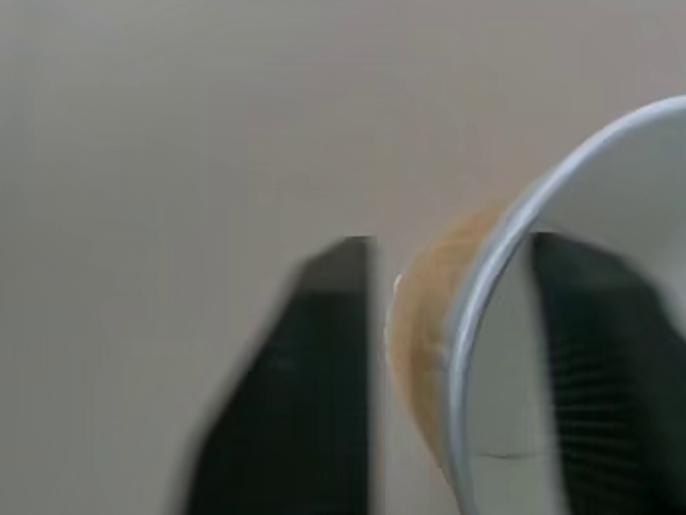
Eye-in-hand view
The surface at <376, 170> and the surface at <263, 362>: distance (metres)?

0.100 m.

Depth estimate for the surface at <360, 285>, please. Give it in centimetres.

8.4 cm.

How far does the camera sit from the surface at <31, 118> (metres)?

0.160 m.

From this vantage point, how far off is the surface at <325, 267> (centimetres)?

8.7 cm.

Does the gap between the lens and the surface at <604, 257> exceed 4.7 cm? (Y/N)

Y.

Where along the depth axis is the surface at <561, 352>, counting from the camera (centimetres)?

8.4 cm.

